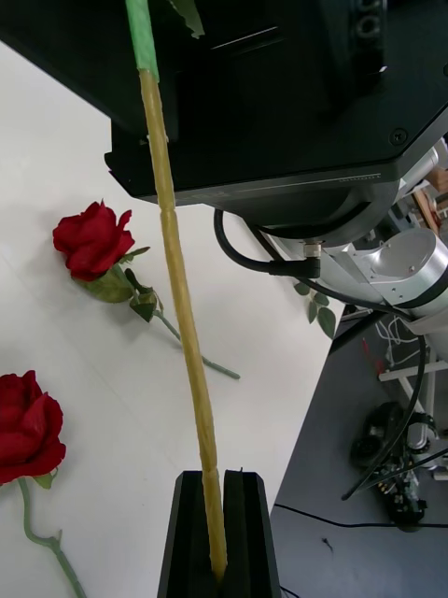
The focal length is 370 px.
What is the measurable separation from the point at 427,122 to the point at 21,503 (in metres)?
0.359

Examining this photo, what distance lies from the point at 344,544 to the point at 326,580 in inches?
9.33

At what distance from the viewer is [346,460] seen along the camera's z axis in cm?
207.2

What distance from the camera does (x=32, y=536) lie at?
28.6cm

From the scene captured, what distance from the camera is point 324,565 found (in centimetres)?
166.3

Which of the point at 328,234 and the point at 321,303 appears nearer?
the point at 328,234

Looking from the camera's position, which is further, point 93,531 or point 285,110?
point 93,531

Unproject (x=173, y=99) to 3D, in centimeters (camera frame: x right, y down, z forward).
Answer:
(-1.7, -7.1, 12.8)

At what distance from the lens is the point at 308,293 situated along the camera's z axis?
2.511 feet

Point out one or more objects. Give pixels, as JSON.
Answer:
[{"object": "tan stem", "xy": [182, 308]}]

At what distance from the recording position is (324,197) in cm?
14.4

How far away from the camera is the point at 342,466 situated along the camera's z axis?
2013 millimetres

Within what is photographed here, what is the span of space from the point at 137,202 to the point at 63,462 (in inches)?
13.01

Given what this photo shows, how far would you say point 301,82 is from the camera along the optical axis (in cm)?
11.0

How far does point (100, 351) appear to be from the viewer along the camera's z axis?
1.267 ft

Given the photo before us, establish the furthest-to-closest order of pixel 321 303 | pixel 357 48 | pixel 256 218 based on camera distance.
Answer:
pixel 321 303
pixel 256 218
pixel 357 48

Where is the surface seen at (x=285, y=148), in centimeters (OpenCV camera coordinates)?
(2.0, -4.7, 11.4)

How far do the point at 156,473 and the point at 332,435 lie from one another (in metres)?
1.899
